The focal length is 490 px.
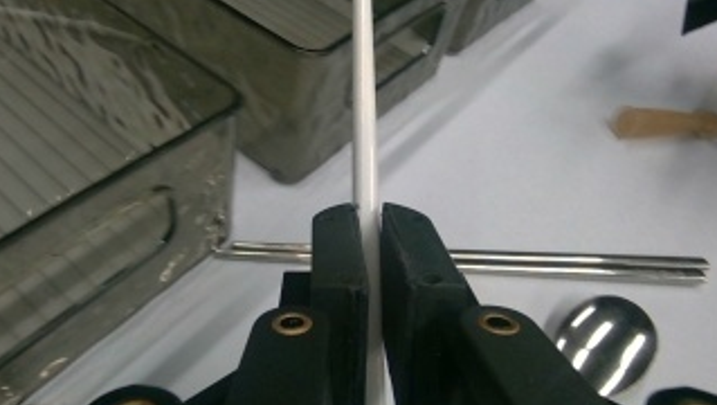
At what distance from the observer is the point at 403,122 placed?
0.954 feet

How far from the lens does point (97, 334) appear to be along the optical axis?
0.550ft

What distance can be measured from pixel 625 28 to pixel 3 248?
18.69 inches

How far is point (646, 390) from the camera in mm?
215

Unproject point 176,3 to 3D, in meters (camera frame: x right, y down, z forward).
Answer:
(-0.079, -0.086, 0.208)

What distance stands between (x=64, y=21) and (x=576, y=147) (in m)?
0.29

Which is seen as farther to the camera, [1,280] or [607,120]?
[607,120]

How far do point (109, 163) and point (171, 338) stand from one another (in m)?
0.10

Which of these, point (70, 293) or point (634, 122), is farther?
point (634, 122)

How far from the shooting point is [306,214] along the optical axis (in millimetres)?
233

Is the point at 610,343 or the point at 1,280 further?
the point at 610,343

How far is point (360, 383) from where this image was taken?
0.263 ft

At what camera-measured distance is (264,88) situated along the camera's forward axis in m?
0.21

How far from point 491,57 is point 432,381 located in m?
0.32

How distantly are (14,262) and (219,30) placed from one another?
12.5cm

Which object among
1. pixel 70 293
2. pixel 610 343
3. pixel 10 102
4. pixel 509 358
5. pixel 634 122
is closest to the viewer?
pixel 509 358

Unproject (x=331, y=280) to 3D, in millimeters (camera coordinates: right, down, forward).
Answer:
(-5, 13, 80)

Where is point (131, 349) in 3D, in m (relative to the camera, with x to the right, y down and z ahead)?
(-0.085, 0.055, 0.174)

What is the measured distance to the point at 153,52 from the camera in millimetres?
178

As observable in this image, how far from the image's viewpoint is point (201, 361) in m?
0.18

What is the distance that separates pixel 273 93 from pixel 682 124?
281mm

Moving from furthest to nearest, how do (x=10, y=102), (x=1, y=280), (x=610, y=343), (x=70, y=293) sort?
(x=10, y=102) → (x=610, y=343) → (x=70, y=293) → (x=1, y=280)

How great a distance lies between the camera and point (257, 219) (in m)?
0.22
